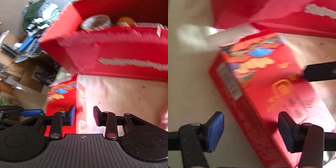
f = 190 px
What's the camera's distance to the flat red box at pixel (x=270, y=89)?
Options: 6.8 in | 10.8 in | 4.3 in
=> 6.8 in
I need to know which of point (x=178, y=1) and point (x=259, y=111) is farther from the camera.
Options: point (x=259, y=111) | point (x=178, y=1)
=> point (x=178, y=1)
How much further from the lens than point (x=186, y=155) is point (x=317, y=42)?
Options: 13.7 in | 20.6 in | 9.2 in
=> 9.2 in
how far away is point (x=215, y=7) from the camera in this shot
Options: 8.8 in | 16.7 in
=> 8.8 in
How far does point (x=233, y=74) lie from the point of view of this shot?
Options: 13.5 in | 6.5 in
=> 6.5 in
